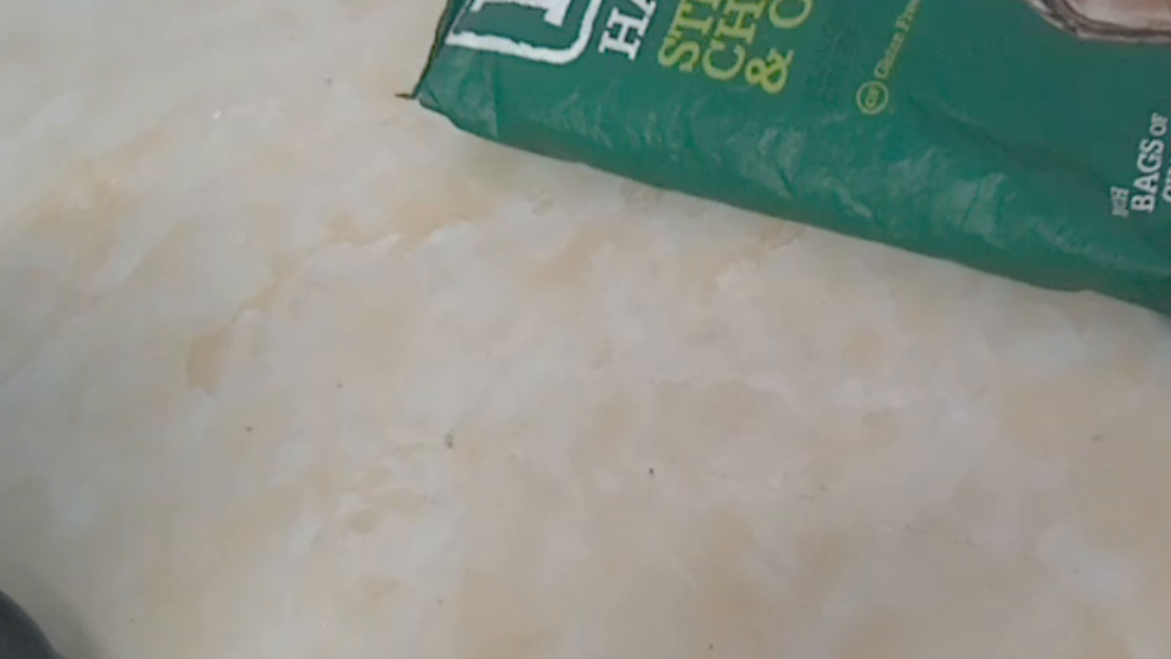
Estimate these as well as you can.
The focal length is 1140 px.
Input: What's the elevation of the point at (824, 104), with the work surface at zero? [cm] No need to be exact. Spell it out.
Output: Three centimetres.
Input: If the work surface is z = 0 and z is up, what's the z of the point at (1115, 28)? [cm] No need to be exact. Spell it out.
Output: Two centimetres.
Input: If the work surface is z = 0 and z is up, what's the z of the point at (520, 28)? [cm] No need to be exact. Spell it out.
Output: Three centimetres.
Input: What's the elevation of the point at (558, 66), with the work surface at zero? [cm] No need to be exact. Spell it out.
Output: Three centimetres.
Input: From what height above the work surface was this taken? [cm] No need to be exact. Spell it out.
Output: Twenty-seven centimetres.
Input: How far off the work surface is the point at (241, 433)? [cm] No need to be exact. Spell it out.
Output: Zero centimetres.
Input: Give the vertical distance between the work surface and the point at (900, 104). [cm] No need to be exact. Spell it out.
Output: Three centimetres.
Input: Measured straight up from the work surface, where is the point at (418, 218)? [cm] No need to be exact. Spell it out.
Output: Zero centimetres.
